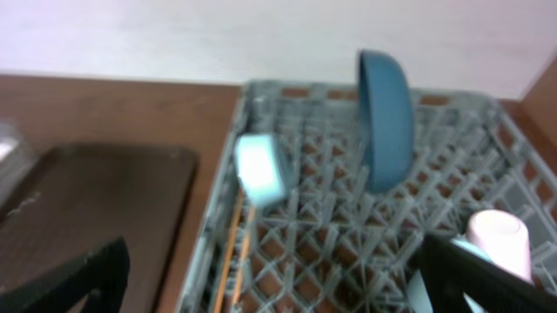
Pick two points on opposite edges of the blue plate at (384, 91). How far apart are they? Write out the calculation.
Actual size ≈ 16.6 cm
Edge pixels: (382, 53), (391, 188)
Apparent size = sqrt((391 - 382)^2 + (188 - 53)^2) = 135 px
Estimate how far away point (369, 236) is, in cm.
42.9
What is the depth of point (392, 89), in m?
0.308
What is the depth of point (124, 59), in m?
0.711
